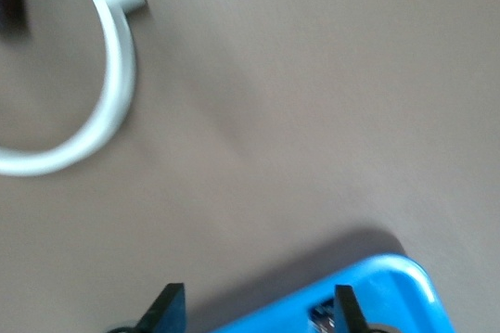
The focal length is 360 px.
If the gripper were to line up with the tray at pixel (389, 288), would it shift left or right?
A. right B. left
A
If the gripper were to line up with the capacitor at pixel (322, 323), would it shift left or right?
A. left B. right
B
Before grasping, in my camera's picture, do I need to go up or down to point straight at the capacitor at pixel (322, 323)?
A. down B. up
A
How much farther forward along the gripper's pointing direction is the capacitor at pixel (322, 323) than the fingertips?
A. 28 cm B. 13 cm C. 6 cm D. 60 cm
B
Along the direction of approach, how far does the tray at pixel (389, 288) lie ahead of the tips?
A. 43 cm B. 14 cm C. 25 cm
B
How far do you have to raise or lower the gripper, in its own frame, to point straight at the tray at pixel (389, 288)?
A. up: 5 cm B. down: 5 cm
B
